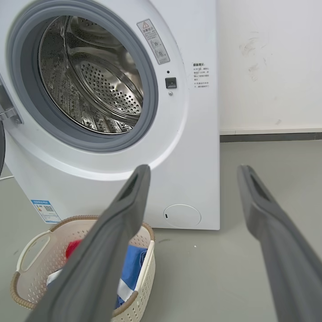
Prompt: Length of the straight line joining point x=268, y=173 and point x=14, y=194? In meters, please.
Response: About 1.130 meters.

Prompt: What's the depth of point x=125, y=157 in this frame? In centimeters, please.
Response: About 59.8 centimeters.

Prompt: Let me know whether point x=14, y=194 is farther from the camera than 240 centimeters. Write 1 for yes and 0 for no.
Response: 0

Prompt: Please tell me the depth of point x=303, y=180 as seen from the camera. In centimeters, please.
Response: About 82.1 centimeters.

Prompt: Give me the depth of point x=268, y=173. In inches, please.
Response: About 35.4 inches.

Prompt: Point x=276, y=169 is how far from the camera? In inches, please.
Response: About 35.6 inches.

